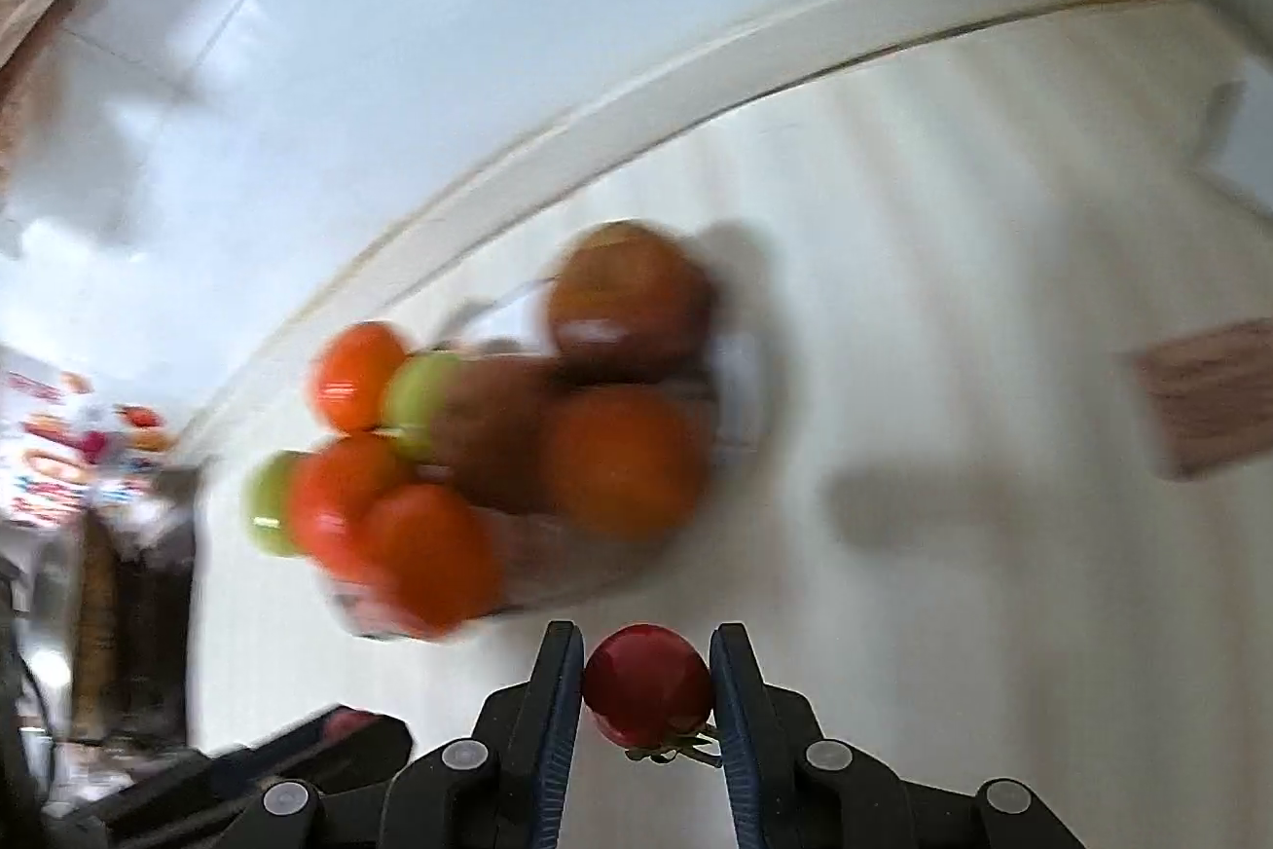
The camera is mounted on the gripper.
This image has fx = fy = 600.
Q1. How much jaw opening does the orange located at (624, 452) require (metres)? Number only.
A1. 0.052

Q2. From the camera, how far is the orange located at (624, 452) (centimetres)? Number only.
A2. 17.7

